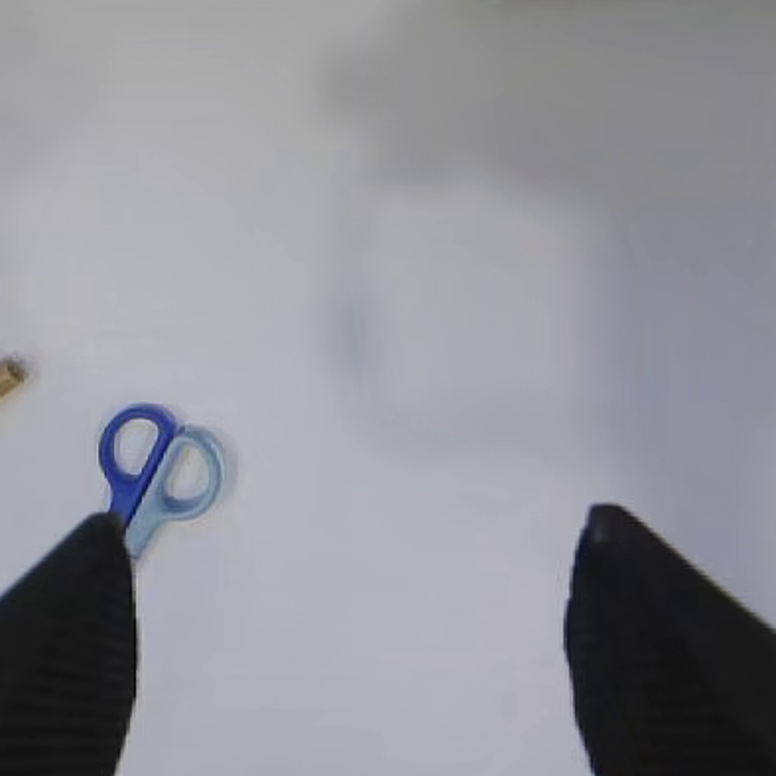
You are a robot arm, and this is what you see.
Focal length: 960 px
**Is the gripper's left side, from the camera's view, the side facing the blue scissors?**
yes

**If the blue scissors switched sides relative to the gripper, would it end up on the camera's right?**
yes

